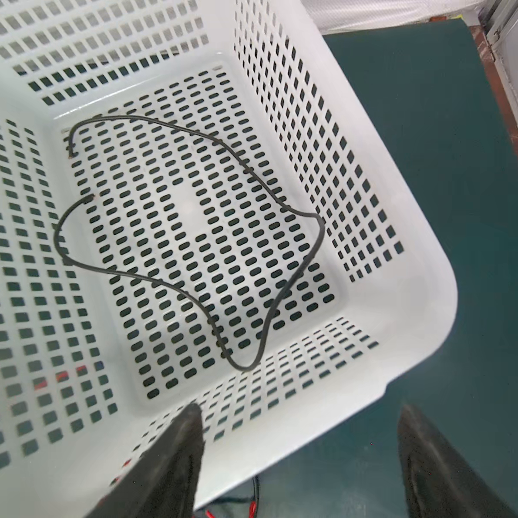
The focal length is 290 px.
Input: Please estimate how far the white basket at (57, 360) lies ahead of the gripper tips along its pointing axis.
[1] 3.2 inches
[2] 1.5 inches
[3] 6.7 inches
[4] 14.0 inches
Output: 1
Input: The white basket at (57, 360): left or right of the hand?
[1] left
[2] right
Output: 1
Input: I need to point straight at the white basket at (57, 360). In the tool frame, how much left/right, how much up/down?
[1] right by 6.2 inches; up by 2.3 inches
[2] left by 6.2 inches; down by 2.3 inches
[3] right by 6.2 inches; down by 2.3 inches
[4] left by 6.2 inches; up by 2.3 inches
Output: 2
